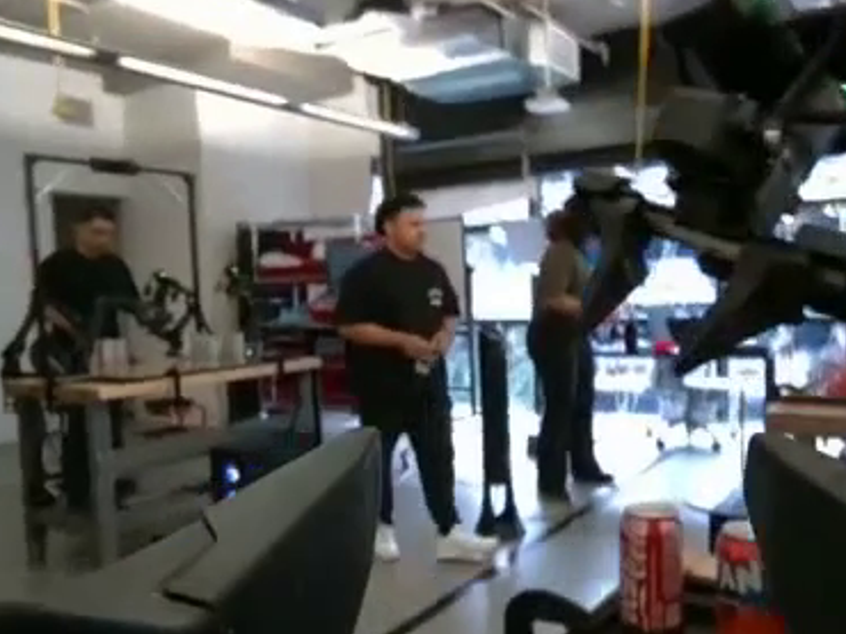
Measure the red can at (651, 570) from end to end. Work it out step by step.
Actual span ≈ 13.5 cm
Edges: (651, 504), (651, 632)
Apparent span = 632 - 504 = 128 px
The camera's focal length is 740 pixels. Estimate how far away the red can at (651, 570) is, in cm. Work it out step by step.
Depth = focal length × actual span / apparent span = 740 × 13.5 / 128 = 78.0 cm
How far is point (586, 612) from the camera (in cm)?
75.8
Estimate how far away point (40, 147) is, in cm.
492.1
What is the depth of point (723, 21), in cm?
40.2
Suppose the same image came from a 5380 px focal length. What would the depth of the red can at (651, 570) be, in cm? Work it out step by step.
Depth = focal length × actual span / apparent span = 5380 × 13.5 / 128 = 567.4 cm
